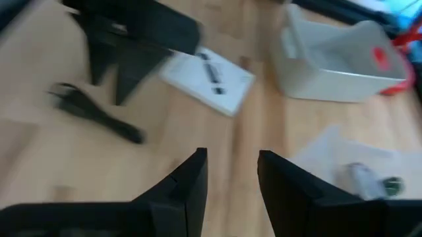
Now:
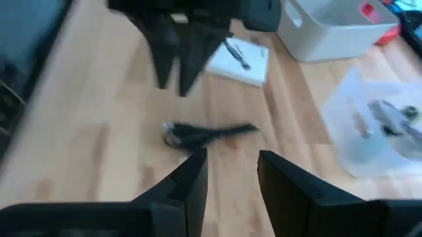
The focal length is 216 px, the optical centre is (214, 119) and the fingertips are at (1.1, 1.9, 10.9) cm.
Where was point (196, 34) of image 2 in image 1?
[132, 48]
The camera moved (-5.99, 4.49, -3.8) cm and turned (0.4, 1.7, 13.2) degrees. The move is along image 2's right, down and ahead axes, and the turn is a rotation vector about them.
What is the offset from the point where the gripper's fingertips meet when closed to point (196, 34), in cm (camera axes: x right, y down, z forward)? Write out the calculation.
In image 1: (132, 48)
Lens distortion: small
Without the rotation = (132, 48) rotated by (-0.4, -1.7, -13.2) degrees = (111, 70)
Disparity in x = 111 - 196 = -85 px
Pixels from centre = 111 - 214 = -103 px
Depth = (focal length * move right - pixels from centre * move ahead) / disparity = (216 * (-5.99) - (-103) * (-3.8)) / (-85) = (-1293.84 - 391.4) / (-85) = -1685.24 / (-85) = 19.8 cm
Right of the camera = (x - centre x) * depth / focal length = (196 - 214) * 19.8 / 216 = -1.7 cm
Down from the camera = (y - centre y) * depth / focal length = (34 - 119) * 19.8 / 216 = -7.8 cm
Offset = (right, down, depth) - fingertips = (-1.7, -7.8, 19.8) - (1.1, 1.9, 10.9) = (-2.8, -9.7, 8.9) cm
If I closed now, would that point be between the fingertips? no
